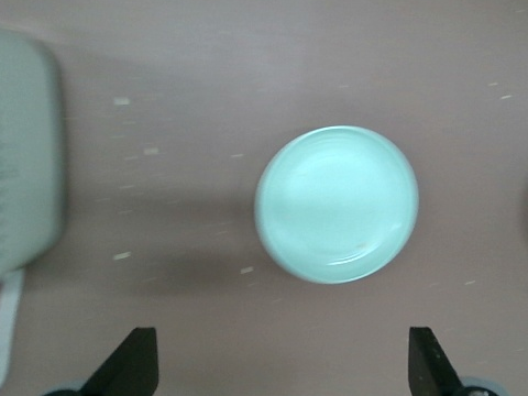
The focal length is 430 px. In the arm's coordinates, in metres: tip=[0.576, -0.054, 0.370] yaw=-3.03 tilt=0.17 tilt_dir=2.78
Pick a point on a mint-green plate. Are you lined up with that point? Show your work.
Mint-green plate: at (336, 202)
Going straight down, the gripper lands at: (258, 177)
Gap right in the picture ≈ 0.097 m
Gap up in the picture ≈ -0.037 m
Picture right, in the arm's axes = (cos(yaw), sin(yaw)) = (cos(-3.03), sin(-3.03)) = (-0.994, -0.111)
Picture up, in the arm's axes = (-sin(yaw), cos(yaw)) = (0.111, -0.994)
Move = gap right · picture right + gap up · picture up = 0.097 · (-0.994, -0.111) + (-0.037) · (0.111, -0.994) = (-0.101, 0.026) m
Target = tip + move = (0.576, -0.054) + (-0.101, 0.026) = (0.475, -0.028) m
Distance to move = √((-0.101)² + 0.026²) = 0.104 m
Lined up (within 0.02 m)? 0.104 ≥ 0.02, so no
